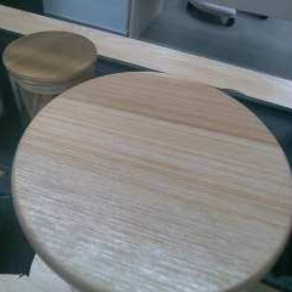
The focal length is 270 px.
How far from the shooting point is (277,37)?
81.33 inches

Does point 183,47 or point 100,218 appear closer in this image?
point 100,218

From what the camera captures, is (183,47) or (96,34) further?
(183,47)

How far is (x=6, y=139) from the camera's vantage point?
225 mm

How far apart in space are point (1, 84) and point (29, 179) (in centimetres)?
25.5

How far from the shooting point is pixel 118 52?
36.8cm

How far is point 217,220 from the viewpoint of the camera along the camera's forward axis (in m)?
0.066

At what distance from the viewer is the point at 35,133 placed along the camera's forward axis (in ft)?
0.253

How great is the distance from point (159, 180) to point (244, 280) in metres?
0.029

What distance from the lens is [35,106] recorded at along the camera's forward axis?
17.6 cm

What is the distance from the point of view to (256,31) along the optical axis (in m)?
2.110

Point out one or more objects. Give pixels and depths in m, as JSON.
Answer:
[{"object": "round wooden lid", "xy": [153, 177], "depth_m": 0.072}]

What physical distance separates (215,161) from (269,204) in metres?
0.017

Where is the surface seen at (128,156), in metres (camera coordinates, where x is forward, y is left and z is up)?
(0.075, 0.005, -0.003)

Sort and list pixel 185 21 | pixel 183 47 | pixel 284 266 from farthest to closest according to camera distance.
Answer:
pixel 185 21 > pixel 183 47 > pixel 284 266

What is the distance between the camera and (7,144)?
22.2cm

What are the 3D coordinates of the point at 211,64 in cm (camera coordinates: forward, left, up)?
(37.8, -8.9, 11.2)
